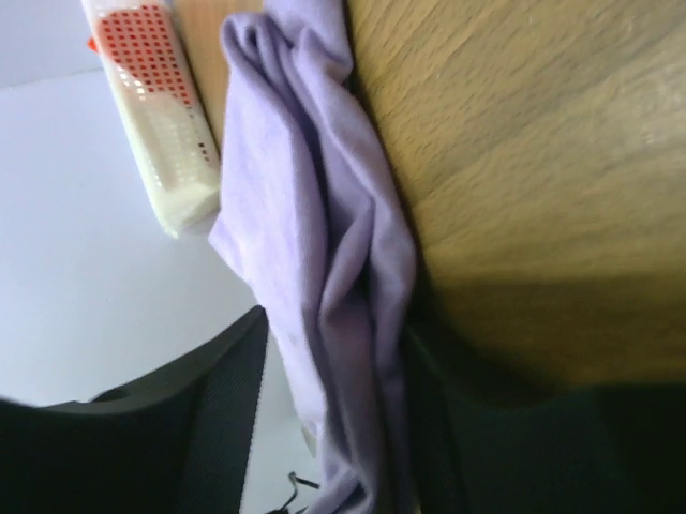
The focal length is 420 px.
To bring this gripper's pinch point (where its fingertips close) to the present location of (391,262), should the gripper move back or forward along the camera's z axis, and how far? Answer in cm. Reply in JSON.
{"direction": "back", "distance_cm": 3.1}

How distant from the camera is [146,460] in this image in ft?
0.185

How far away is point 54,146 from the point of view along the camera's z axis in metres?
0.745

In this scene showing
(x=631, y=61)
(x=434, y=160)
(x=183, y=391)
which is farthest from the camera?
(x=434, y=160)

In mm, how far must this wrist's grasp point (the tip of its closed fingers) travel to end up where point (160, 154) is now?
501

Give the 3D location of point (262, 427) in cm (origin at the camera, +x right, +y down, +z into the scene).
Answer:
(-16.6, 33.3, 82.7)

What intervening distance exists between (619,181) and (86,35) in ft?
2.697

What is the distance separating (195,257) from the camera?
31.65 inches

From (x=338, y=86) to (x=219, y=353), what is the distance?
0.078 m

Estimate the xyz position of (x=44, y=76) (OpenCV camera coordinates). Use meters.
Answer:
(-0.524, -0.318, 0.722)

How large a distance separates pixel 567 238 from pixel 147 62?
0.632m

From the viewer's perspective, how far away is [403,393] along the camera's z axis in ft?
0.369

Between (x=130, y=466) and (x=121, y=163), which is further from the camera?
(x=121, y=163)

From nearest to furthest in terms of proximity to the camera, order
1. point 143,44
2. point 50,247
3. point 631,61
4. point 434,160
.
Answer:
point 631,61
point 434,160
point 143,44
point 50,247

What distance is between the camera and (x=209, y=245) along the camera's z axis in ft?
2.659

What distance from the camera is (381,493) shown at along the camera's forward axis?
0.125 m

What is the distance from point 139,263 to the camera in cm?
77.7

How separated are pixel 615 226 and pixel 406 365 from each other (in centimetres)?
5.9

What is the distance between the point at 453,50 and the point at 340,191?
50 mm

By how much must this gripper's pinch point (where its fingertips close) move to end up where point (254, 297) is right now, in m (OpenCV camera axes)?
(-0.174, 0.055, 0.680)

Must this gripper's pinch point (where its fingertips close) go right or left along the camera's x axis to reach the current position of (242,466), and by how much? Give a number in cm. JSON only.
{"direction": "left", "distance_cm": 2.0}

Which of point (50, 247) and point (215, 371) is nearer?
point (215, 371)

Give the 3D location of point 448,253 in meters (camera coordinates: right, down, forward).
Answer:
(0.027, -0.002, 0.113)

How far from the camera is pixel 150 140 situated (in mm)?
553

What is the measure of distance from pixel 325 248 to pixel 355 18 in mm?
66

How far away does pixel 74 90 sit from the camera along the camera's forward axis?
2.480 ft

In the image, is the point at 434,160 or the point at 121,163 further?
the point at 121,163
